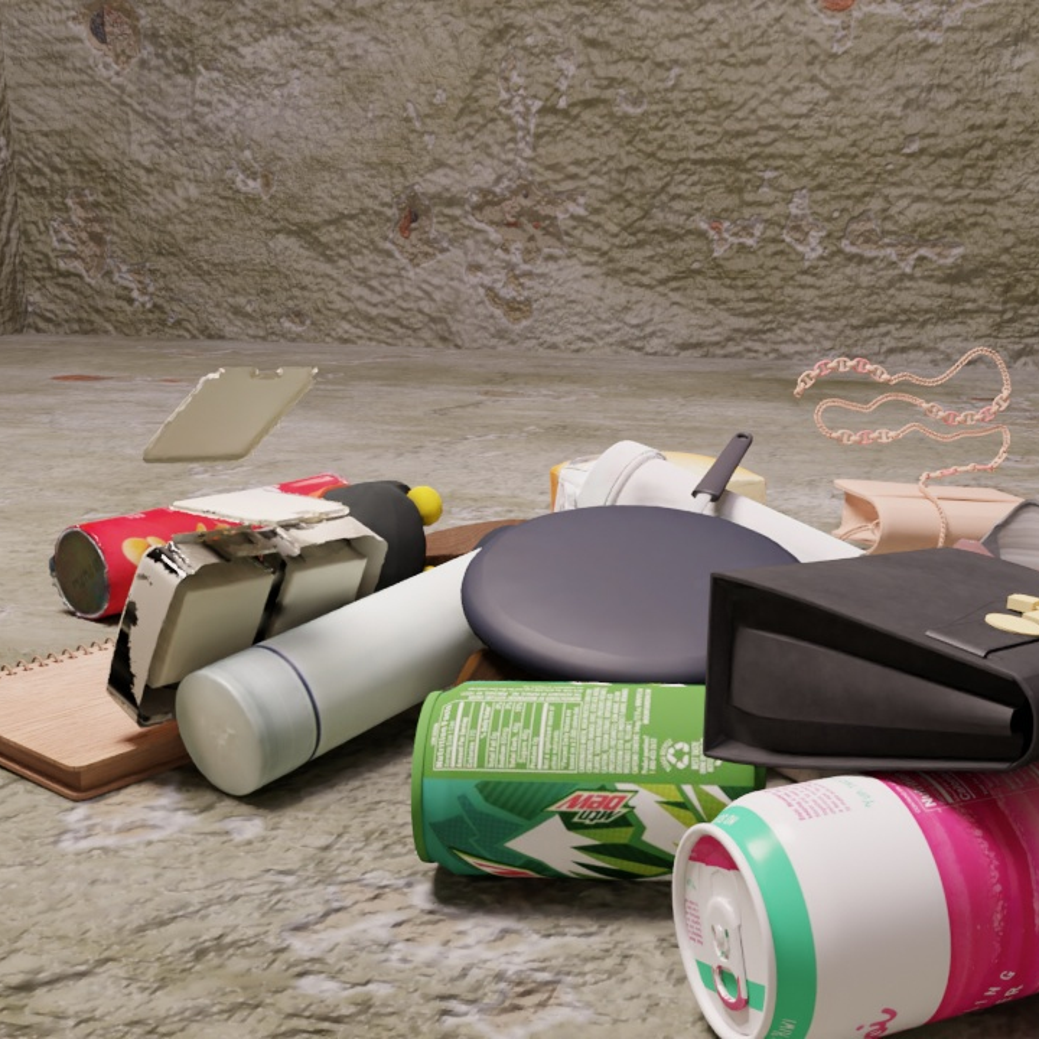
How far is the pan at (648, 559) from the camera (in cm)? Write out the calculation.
Edges: (481, 660), (777, 542)
Physical size across the view ~ 19.2 cm
Size in the image = sqrt((777 - 481)**2 + (660 - 542)**2) = 319 px
Focal length ~ 1320 px
Distance from the camera = focal length * physical size / size in the image = 1320 * 19.2 / 319 = 79.4 cm
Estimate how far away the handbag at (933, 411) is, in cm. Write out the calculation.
Edges: (793, 394), (1011, 394)
Physical size across the view ~ 17.9 cm
Size in the image = 1011 - 793 = 218 px
Distance from the camera = focal length * physical size / size in the image = 1320 * 17.9 / 218 = 108.4 cm
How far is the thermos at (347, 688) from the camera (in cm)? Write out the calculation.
Edges: (186, 749), (469, 625)
Physical size across the view ~ 17.0 cm
Size in the image = sqrt((469 - 186)**2 + (749 - 625)**2) = 309 px
Distance from the camera = focal length * physical size / size in the image = 1320 * 17.0 / 309 = 72.6 cm
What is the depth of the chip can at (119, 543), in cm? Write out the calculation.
Edges: (79, 617), (329, 472)
Physical size across the view ~ 22.0 cm
Size in the image = sqrt((329 - 79)**2 + (617 - 472)**2) = 289 px
Distance from the camera = focal length * physical size / size in the image = 1320 * 22.0 / 289 = 100.5 cm
